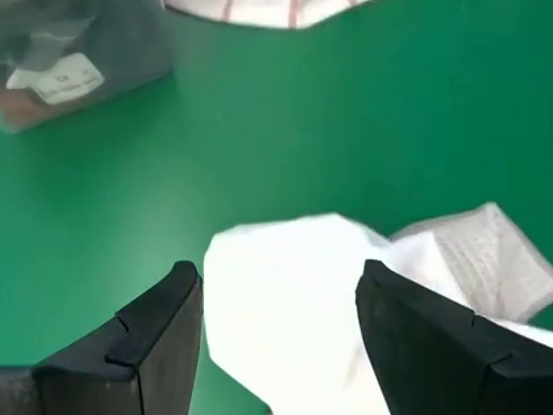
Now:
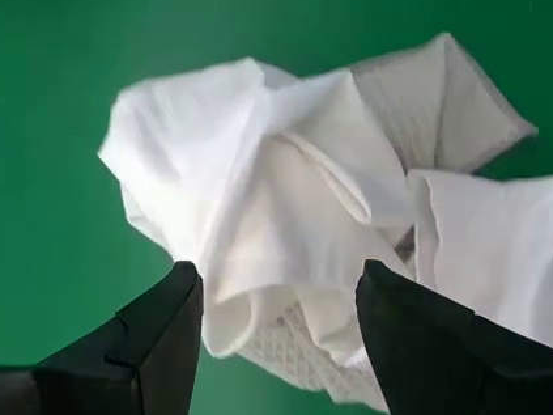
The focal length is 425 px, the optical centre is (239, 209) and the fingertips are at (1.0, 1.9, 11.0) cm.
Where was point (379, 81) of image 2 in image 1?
[443, 239]
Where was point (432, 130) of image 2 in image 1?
[493, 283]
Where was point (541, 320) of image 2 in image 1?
out of view
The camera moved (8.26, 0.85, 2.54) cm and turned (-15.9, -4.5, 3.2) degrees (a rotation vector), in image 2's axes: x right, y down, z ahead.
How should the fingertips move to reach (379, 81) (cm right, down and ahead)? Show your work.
Same point in image 1: (443, 239)
Lens distortion: small
Without the rotation = (443, 239) rotated by (15.9, 4.5, -3.2) degrees = (489, 105)
Parallax in x = 489 − 379 = 110 px
Pixels from centre = 489 − 239 = 250 px
Depth = (focal length × move right − pixels from centre × move ahead) / parallax = (425 × 8.26 − 250 × 2.54) / 110 = (3510.5 − 635) / 110 = 2875.5 / 110 = 26.1 cm
Right of the camera = (x − centre x) × depth / focal length = (379 − 239) × 26.1 / 425 = 8.6 cm
Down from the camera = (y − centre y) × depth / focal length = (81 − 209) × 26.1 / 425 = -7.9 cm
Offset = (right, down, depth) − fingertips = (8.6, -7.9, 26.1) − (1.0, 1.9, 11.0) = (7.6, -9.8, 15.1) cm
Would the fingertips close on that exact spot? no
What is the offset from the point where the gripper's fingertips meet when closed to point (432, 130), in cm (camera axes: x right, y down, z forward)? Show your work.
Same point in image 1: (493, 283)
Lens distortion: small
Without the rotation = (493, 283) rotated by (15.9, 4.5, -3.2) degrees = (540, 149)
Parallax in x = 540 − 432 = 108 px
Pixels from centre = 540 − 239 = 301 px
Depth = (focal length × move right − pixels from centre × move ahead) / parallax = (425 × 8.26 − 301 × 2.54) / 108 = (3510.5 − 764.54) / 108 = 2745.96 / 108 = 25.4 cm
Right of the camera = (x − centre x) × depth / focal length = (432 − 239) × 25.4 / 425 = 11.5 cm
Down from the camera = (y − centre y) × depth / focal length = (130 − 209) × 25.4 / 425 = -4.7 cm
Offset = (right, down, depth) − fingertips = (11.5, -4.7, 25.4) − (1.0, 1.9, 11.0) = (10.5, -6.6, 14.4) cm
Would the fingertips close on that exact spot? no
